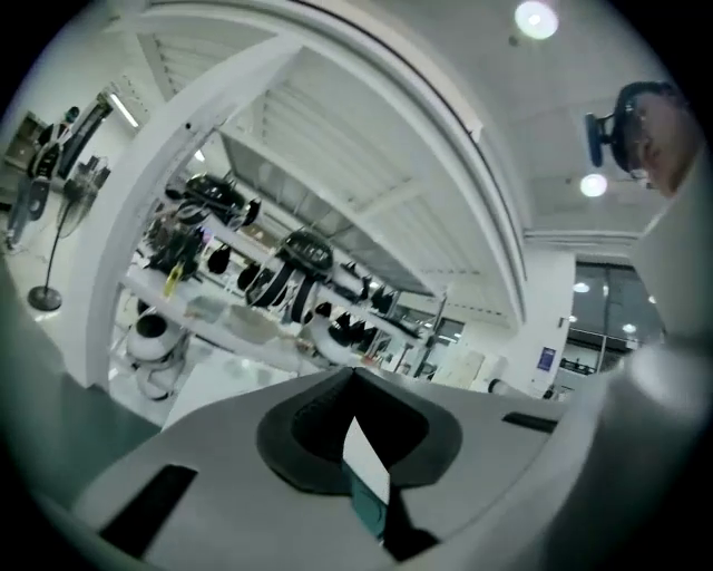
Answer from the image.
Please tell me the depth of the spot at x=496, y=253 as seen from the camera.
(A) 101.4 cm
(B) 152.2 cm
(B)
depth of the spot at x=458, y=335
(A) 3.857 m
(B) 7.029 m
(A)
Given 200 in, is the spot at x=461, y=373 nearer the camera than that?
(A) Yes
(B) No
(A)
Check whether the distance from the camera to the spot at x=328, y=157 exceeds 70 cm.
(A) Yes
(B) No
(A)
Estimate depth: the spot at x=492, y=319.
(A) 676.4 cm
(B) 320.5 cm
(B)
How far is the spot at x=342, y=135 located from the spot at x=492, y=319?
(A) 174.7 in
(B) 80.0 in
(A)
